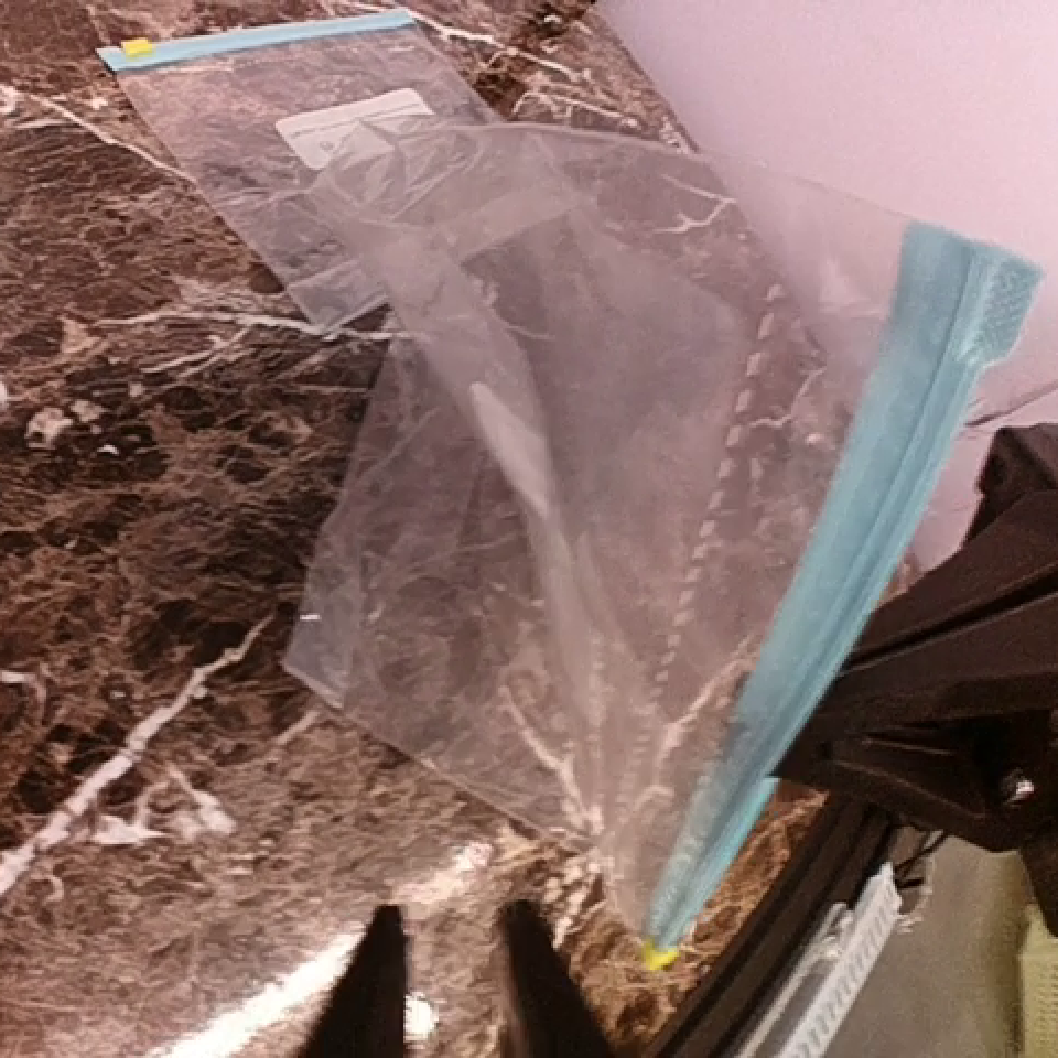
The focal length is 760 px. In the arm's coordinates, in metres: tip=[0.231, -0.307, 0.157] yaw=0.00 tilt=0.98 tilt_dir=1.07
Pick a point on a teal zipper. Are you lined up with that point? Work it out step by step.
Teal zipper: at (964, 298)
Spot straight below the gripper: (174, 868)
Gap right in the image ≈ 0.015 m
Gap up in the image ≈ 0.062 m
Image right, in the arm's axes = (cos(yaw), sin(yaw)) = (cos(0.00), sin(0.00)) = (1.000, 0.000)
Image up, in the arm's axes = (-sin(yaw), cos(yaw)) = (0.000, 1.000)
Move = gap right × image right + gap up × image up = 0.015 × (1.000, 0.000) + 0.062 × (0.000, 1.000) = (0.015, 0.062) m
New position = tip + move = (0.231, -0.307) + (0.015, 0.062) = (0.246, -0.245) m
Length of the move = √(0.015² + 0.062²) = 0.064 m
Lined up (within 0.02 m)? 0.064 ≥ 0.02, so no
